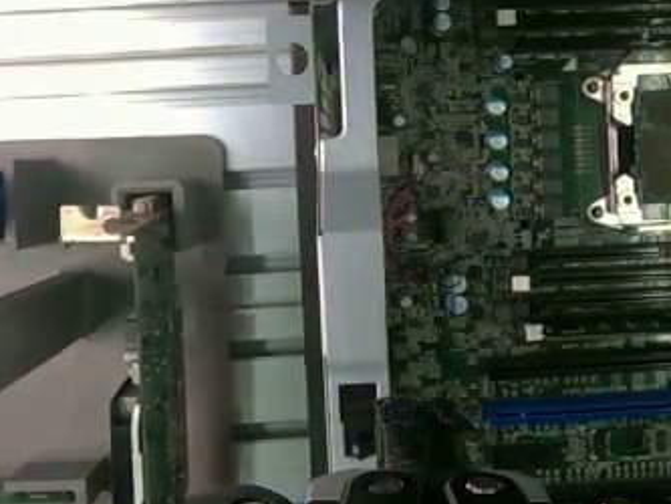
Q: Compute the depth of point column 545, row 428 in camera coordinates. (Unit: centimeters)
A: Approx. 36 cm.
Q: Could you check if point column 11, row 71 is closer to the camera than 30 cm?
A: No.
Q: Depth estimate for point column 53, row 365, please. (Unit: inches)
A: Approx. 15 in.
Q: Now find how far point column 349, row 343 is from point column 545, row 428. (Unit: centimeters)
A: Approx. 19 cm.
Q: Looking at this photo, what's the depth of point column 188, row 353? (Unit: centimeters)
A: Approx. 38 cm.
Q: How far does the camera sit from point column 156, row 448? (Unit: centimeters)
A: Approx. 32 cm.
